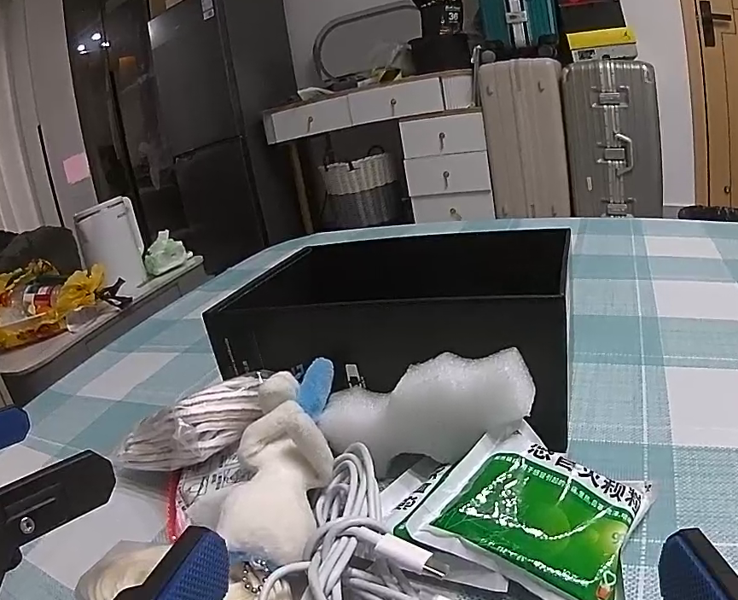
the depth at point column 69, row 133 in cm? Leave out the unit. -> 286.1
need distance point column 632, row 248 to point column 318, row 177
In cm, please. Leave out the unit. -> 217.9
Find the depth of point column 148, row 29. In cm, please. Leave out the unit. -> 237.2
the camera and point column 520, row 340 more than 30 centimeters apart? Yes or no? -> No.
